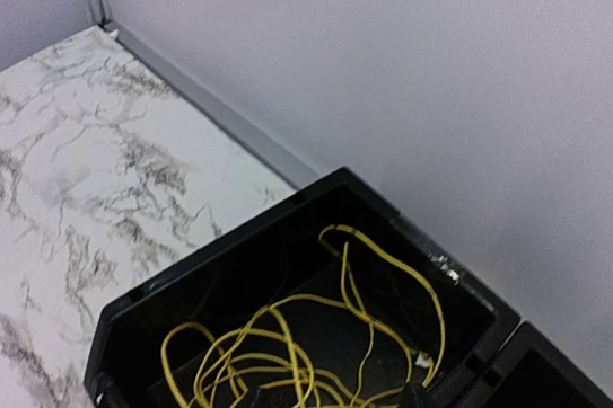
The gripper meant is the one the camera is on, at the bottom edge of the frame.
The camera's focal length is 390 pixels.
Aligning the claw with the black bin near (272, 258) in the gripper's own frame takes 31 millimeters left and 22 millimeters down.
